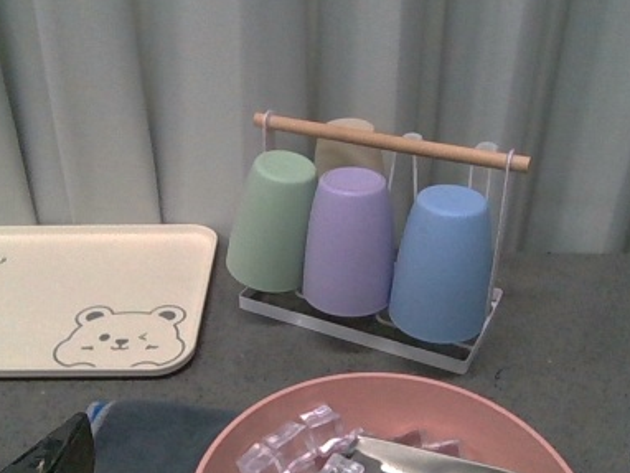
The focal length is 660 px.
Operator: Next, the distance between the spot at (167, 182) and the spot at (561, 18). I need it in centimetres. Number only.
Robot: 45.1
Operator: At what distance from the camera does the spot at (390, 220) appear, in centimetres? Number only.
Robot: 52.5
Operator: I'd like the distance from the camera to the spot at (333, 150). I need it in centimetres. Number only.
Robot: 61.3
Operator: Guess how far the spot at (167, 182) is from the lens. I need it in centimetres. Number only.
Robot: 75.0
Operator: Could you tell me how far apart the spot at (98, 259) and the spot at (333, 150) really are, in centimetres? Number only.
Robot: 30.1
